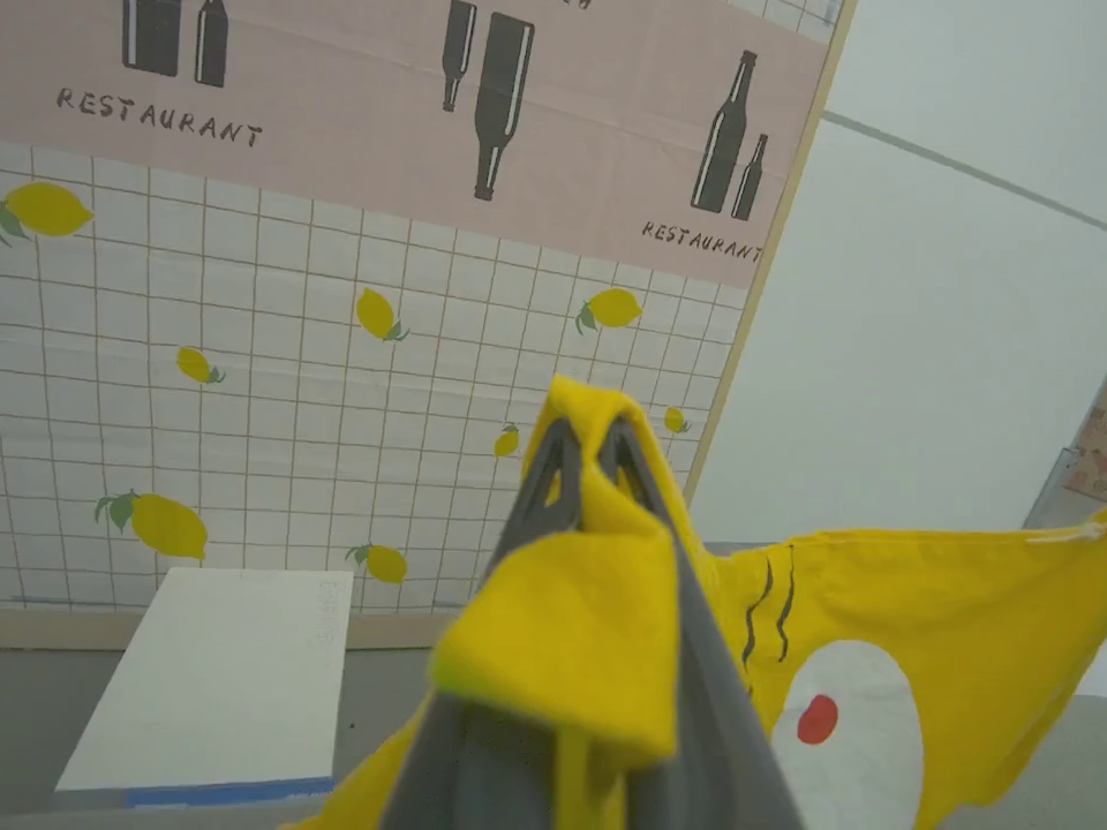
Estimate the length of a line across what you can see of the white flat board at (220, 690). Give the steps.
Physical span ≈ 22.3 cm
Edges: (105, 687), (340, 694)
Span in the image = √((340 − 105)² + (694 − 687)²) = 235 px
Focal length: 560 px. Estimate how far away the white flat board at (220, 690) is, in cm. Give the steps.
Distance from the camera = focal length × physical span / span in the image = 560 × 22.3 / 235 = 53.1 cm
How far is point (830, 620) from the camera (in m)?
0.25
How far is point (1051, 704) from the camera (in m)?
0.26
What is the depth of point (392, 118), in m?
0.56
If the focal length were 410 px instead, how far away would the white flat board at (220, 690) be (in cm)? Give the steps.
Distance from the camera = focal length × physical span / span in the image = 410 × 22.3 / 235 = 38.9 cm
